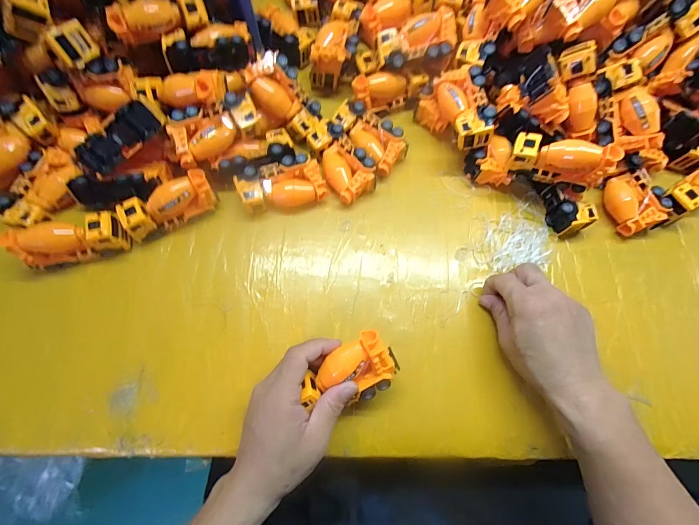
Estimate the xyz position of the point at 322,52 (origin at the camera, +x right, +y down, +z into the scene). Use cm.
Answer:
(-3.5, -26.8, 44.3)

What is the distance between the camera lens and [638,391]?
14.78 inches

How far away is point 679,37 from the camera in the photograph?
0.408 metres

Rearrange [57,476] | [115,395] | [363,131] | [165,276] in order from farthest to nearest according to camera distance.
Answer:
[57,476], [363,131], [165,276], [115,395]

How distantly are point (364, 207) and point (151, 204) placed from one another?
24.7 cm

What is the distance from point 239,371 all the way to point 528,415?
1.005 ft

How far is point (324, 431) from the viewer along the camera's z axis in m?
0.301

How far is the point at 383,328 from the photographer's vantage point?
1.282ft

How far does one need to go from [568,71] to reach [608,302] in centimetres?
27.5

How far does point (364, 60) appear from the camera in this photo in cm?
46.8

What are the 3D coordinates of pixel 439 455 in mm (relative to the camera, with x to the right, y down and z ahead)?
(92, 196, 352)

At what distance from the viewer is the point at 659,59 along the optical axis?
1.369 ft

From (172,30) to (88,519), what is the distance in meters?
1.282

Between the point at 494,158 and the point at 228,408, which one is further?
the point at 494,158

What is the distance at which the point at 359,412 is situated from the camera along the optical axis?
362 millimetres

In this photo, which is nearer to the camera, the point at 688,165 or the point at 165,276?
the point at 165,276

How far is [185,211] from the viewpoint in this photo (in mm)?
407

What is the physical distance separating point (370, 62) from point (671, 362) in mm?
511

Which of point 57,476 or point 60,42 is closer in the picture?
point 60,42

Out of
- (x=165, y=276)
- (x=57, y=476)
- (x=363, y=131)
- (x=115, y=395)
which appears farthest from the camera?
(x=57, y=476)

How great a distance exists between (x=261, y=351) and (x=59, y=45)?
1.270 feet

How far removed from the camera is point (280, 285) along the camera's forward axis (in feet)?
1.330

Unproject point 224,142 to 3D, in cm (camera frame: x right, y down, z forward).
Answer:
(-14.7, -14.2, 40.9)
